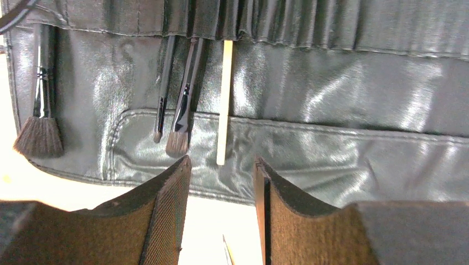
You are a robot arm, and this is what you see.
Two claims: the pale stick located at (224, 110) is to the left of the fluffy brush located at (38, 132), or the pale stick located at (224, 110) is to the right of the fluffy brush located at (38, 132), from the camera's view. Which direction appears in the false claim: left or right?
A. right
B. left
B
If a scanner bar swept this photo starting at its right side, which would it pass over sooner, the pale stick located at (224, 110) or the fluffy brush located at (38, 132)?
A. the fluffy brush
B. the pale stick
B
